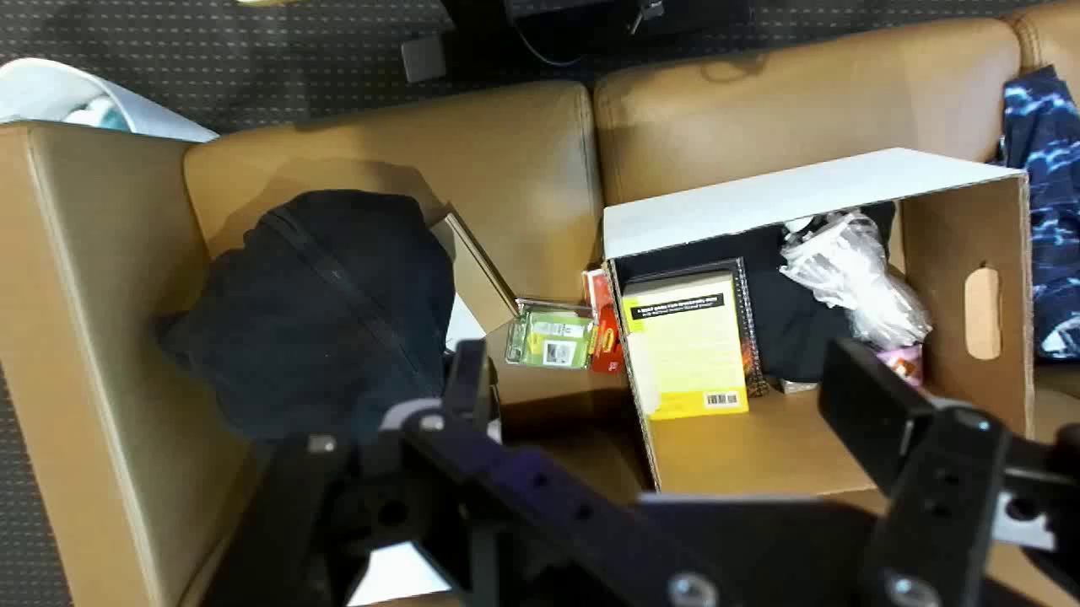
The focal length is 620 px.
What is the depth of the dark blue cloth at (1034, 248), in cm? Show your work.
Physical size ≈ 39.2 cm
Endpoints: (1034, 70), (1034, 351)
Size in the image = 351 − 70 = 281 px
Depth = focal length × physical size ÷ size in the image = 620 × 39.2 ÷ 281 = 86.5 cm
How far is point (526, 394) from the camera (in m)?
0.92
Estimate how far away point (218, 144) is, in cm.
86.7
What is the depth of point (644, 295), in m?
0.80
